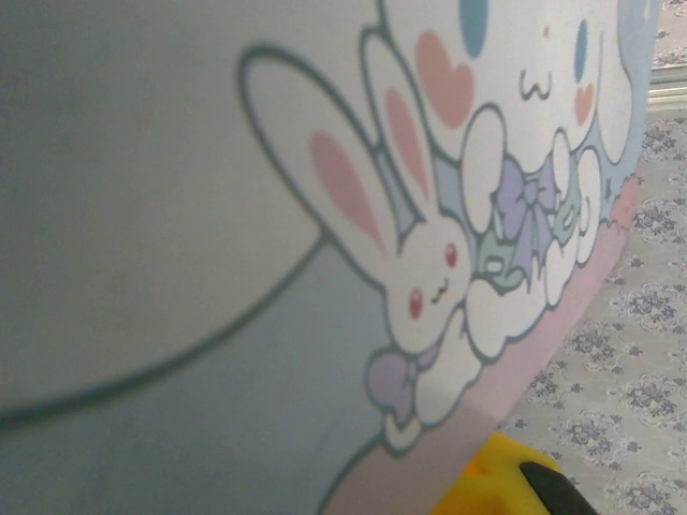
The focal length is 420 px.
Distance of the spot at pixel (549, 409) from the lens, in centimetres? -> 54.9 centimetres
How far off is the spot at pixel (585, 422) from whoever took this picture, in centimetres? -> 53.0 centimetres
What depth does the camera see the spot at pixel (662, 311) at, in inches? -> 20.8 inches
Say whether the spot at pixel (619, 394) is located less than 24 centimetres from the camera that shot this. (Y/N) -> N
